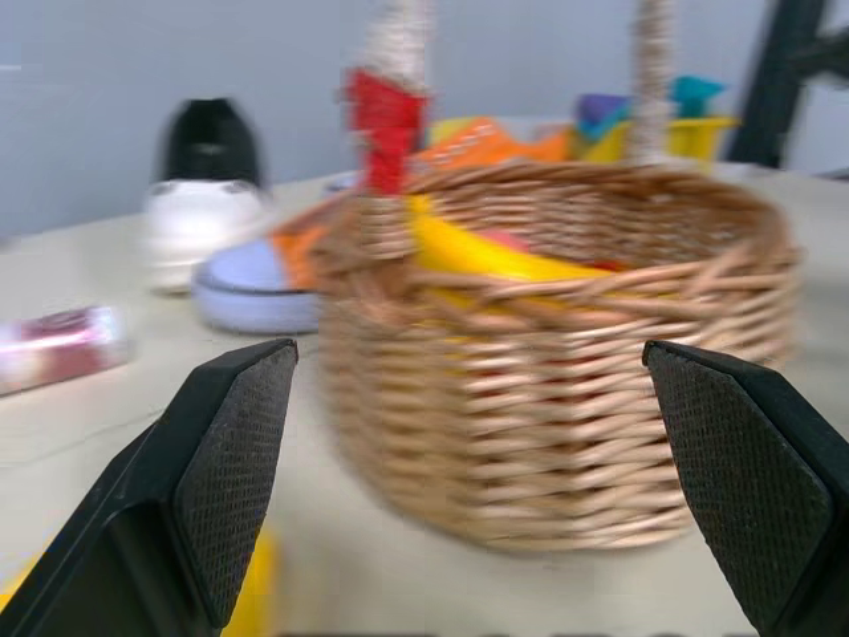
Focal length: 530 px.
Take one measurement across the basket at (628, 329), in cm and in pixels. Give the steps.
Real size: about 17.0 cm
Opposite edges: (335, 426), (795, 275)
Apparent size = sqrt((795 - 335)^2 + (426 - 275)^2) = 484 px
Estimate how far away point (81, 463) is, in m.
0.23
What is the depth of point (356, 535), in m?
0.19
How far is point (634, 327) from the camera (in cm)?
14.3
